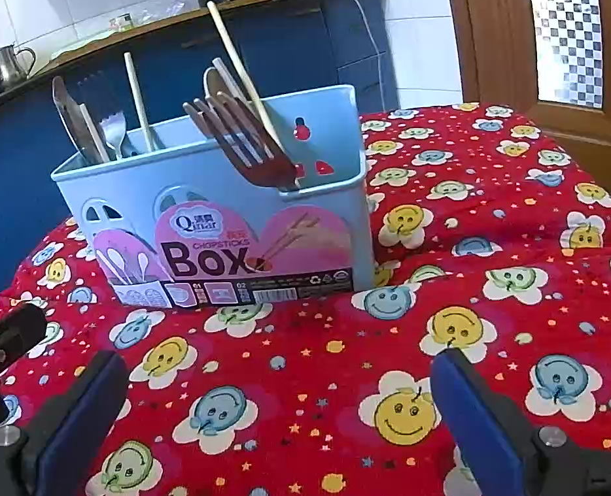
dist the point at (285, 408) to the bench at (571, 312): 0.154 metres
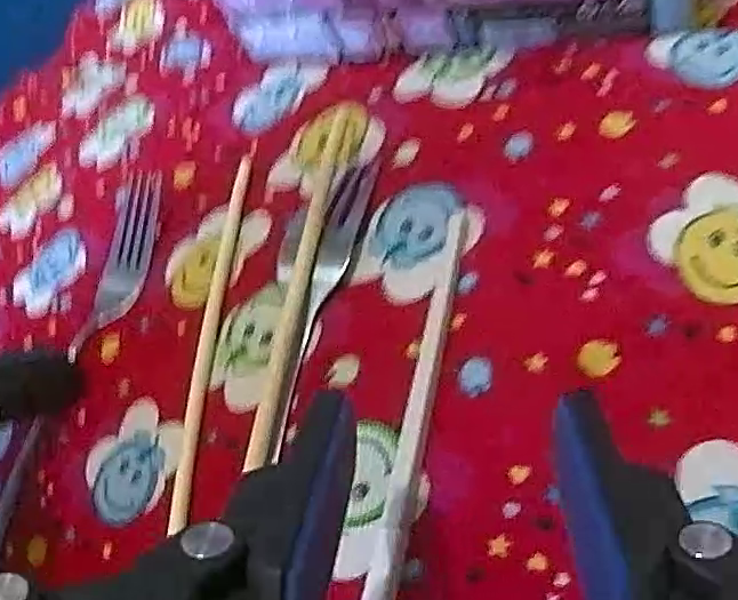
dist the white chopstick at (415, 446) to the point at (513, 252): 0.058 metres
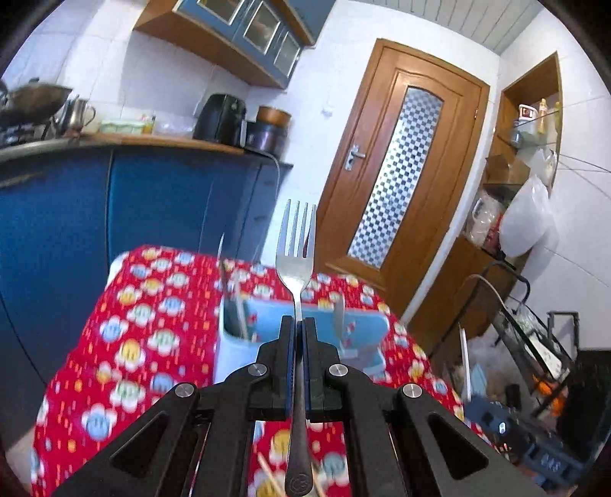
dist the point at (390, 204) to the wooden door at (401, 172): 0.228 metres
